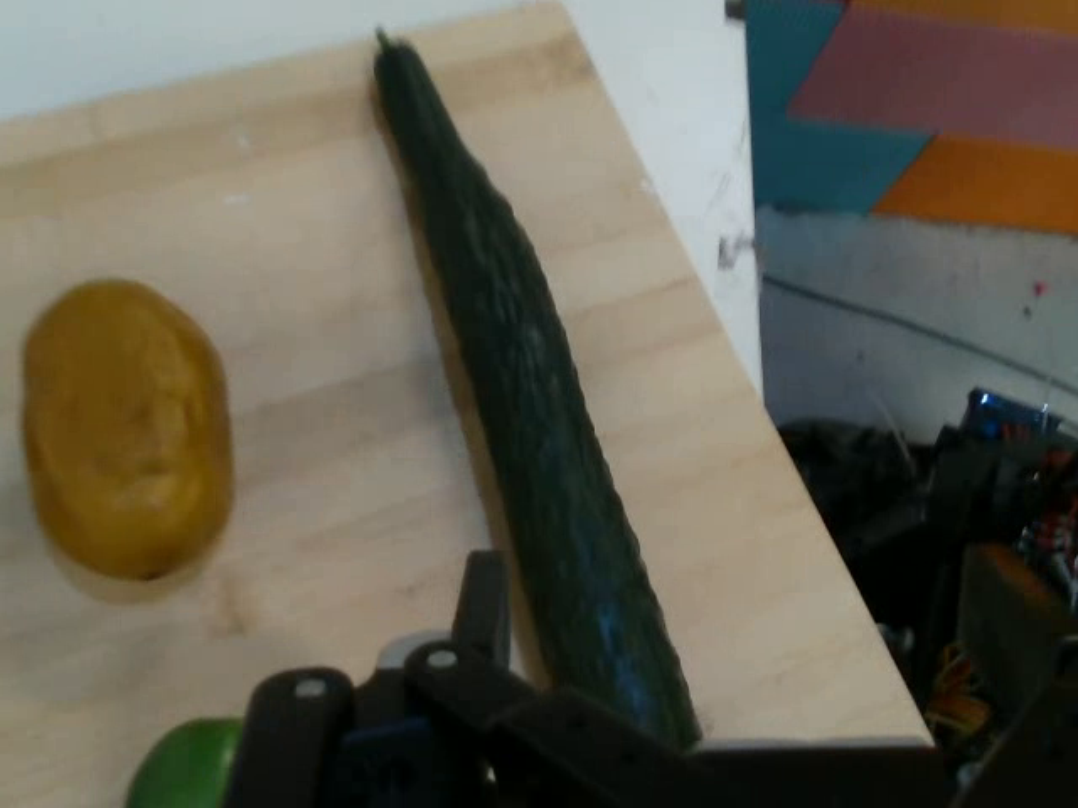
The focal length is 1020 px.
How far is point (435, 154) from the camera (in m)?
0.363
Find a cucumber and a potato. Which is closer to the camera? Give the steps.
Cucumber: at (539, 457), depth: about 31.7 cm
Potato: at (127, 431), depth: about 28.2 cm
Compare the depths: 28.2 < 31.7
Closer to the camera: potato
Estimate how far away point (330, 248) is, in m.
0.374
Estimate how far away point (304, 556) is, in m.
0.331
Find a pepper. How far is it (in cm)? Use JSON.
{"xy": [177, 768], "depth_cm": 25.4}
